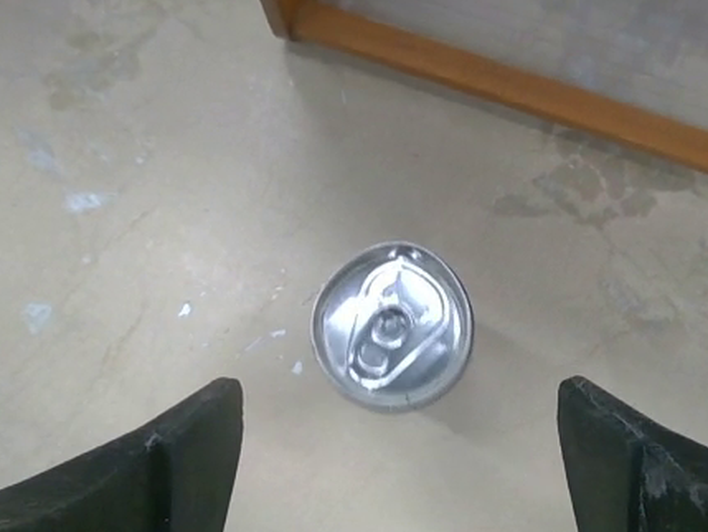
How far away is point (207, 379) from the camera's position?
0.364m

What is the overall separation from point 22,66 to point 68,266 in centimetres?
12.4

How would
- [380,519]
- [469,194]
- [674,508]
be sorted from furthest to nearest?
[469,194], [380,519], [674,508]

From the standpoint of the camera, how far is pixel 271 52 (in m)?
0.394

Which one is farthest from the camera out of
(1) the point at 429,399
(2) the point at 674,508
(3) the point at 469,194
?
(3) the point at 469,194

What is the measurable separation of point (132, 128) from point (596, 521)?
1.153 ft

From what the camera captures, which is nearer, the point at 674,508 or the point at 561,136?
the point at 674,508

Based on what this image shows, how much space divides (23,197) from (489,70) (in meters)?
0.274

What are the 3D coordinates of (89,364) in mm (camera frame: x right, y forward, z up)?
(-148, 371, -56)

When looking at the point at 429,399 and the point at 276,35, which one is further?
the point at 276,35

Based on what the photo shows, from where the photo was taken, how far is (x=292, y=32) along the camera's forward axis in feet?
1.222

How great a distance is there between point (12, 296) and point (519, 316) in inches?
11.30

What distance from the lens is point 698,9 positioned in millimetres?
376

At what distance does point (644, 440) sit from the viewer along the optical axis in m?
0.098

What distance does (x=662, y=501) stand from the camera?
0.278 ft

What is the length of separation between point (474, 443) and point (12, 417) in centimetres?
25.8

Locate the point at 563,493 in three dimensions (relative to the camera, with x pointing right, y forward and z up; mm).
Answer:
(114, 336, -124)

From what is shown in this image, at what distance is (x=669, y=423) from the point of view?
0.338m

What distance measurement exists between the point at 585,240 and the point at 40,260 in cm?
31.0

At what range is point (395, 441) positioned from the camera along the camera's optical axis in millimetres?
349

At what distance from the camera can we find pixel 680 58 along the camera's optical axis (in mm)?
372

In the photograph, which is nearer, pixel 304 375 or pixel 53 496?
pixel 53 496

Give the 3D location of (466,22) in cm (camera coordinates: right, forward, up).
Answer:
(6.6, 38.7, 14.2)
